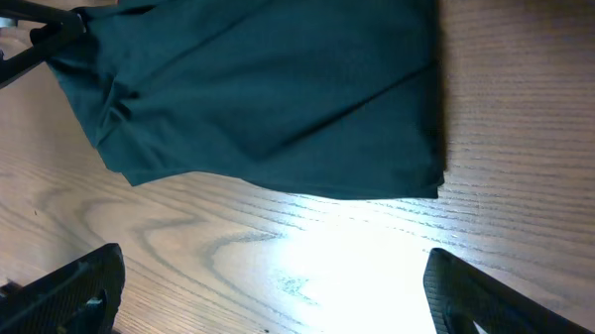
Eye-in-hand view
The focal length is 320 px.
**what's the side-to-side gap from the fingers to the black fabric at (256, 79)
Report lengths in inches.**
0.6 inches to the left

**Find the gripper-frame vertical offset from the pointing axis to the black fabric. Report lengths in inches.**
0.8 inches up

